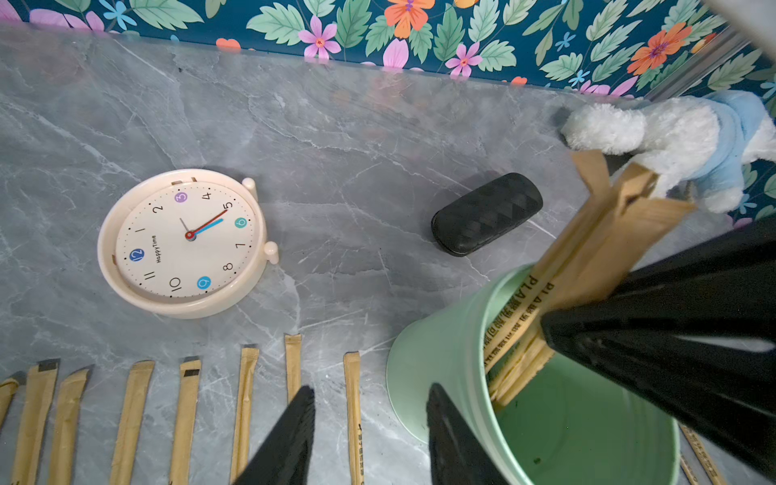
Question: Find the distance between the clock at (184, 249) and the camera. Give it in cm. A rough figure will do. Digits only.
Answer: 23

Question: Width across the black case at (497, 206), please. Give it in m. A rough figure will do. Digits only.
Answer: 0.06

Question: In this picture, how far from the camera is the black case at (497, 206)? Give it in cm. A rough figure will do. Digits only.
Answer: 31

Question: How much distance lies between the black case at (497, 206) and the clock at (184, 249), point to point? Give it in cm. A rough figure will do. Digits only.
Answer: 32

